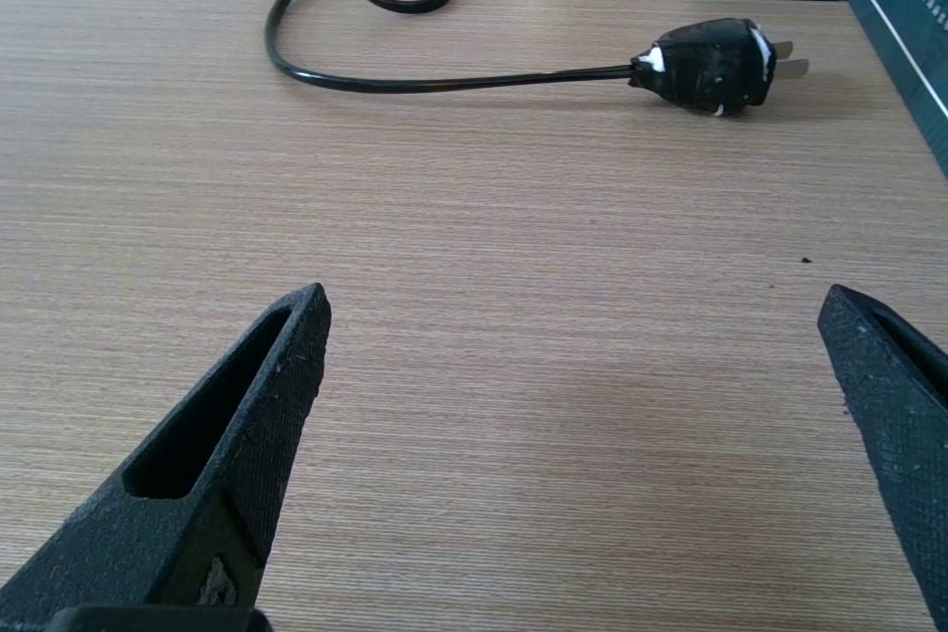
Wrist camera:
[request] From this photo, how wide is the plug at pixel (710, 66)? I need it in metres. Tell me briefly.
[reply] The real width of the plug at pixel (710, 66) is roughly 0.032 metres.
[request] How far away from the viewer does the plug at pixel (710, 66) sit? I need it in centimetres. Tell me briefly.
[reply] The plug at pixel (710, 66) has a depth from the camera of 21.5 centimetres.
